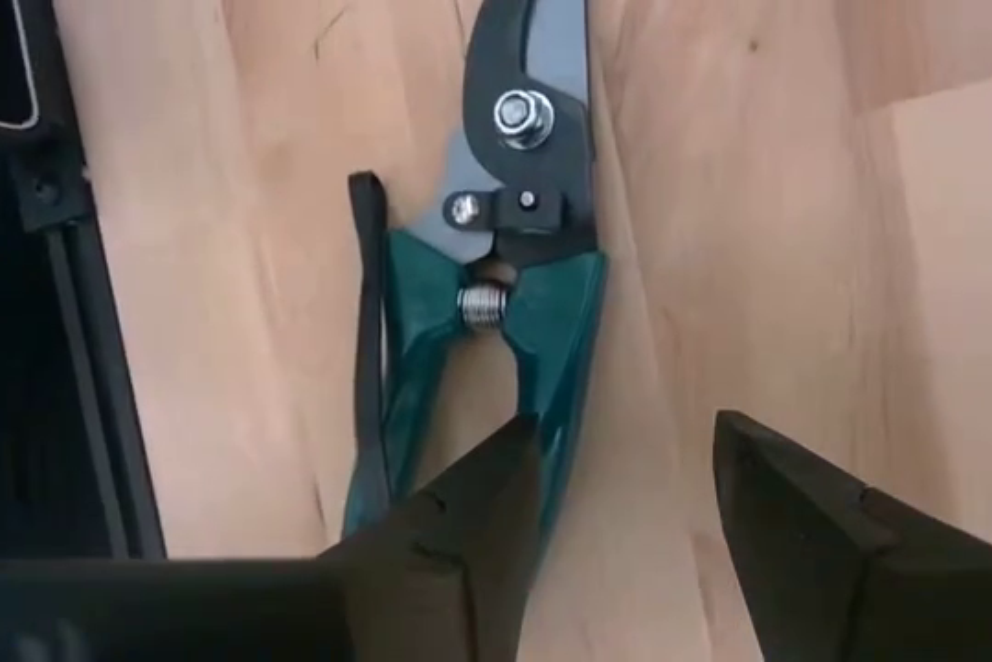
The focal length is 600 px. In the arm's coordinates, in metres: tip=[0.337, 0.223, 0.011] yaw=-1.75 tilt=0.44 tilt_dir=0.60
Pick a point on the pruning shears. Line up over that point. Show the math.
Pruning shears: pixel (509, 241)
Going straight down, the gripper lands at: (650, 415)
Offset right in the image ~ -0.028 m
Offset up in the image ~ 0.036 m
Image right, in the arm's axes = (cos(yaw), sin(yaw)) = (cos(-1.75), sin(-1.75)) = (-0.178, -0.984)
Image up, in the arm's axes = (-sin(yaw), cos(yaw)) = (0.984, -0.178)
Move = offset right * image right + offset up * image up = -0.028 * (-0.178, -0.984) + 0.036 * (0.984, -0.178) = (0.040, 0.021) m
New position = tip + move = (0.337, 0.223) + (0.040, 0.021) = (0.377, 0.244) m
Length of the move = sqrt(0.040**2 + 0.021**2) = 0.045 m
Lined up before the move (within 0.02 m)? 0.045 >= 0.02, so no
